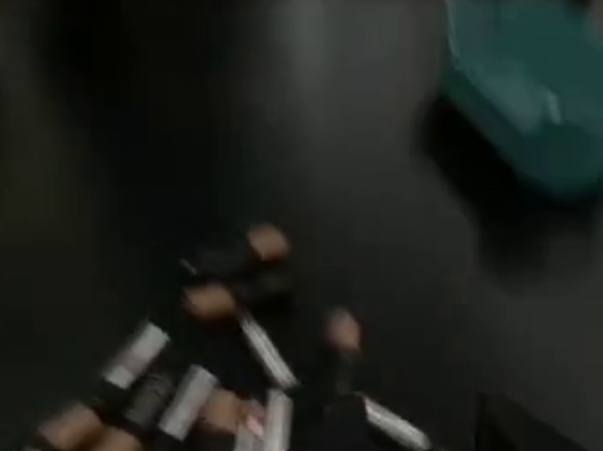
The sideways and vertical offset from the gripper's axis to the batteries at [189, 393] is 8 cm to the left and 5 cm down.
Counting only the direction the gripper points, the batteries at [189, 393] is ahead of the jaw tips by 11 cm.
